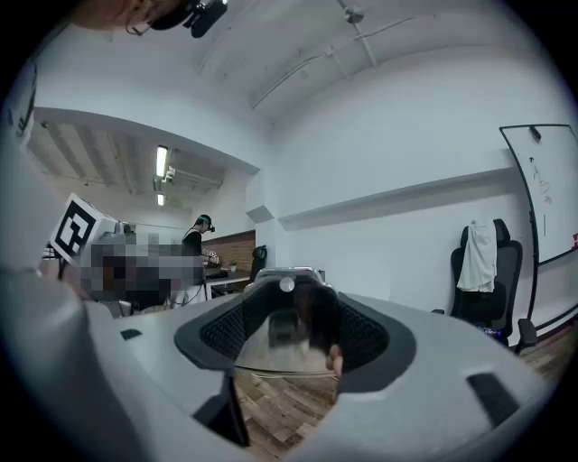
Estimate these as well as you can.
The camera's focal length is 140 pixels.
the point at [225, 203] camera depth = 2.841 meters
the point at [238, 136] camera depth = 1.420 meters
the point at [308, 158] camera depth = 1.385 meters
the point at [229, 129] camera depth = 1.327 meters
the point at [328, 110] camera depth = 1.260 meters
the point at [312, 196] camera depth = 1.296 meters
